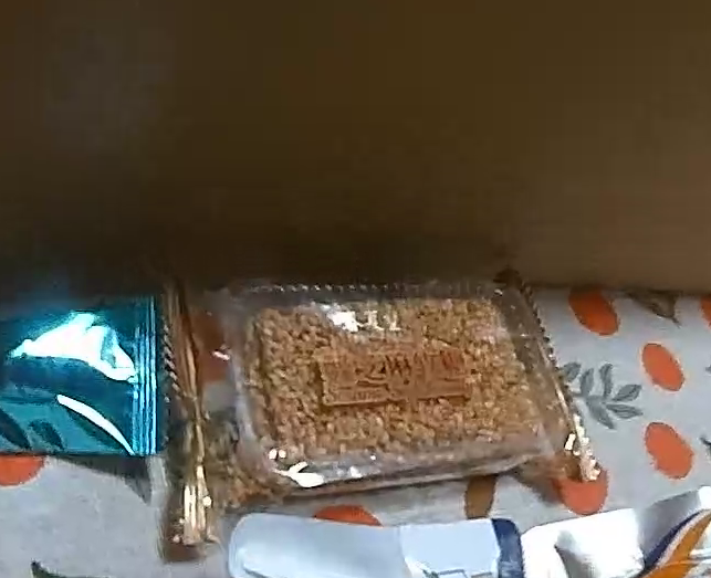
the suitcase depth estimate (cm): not visible
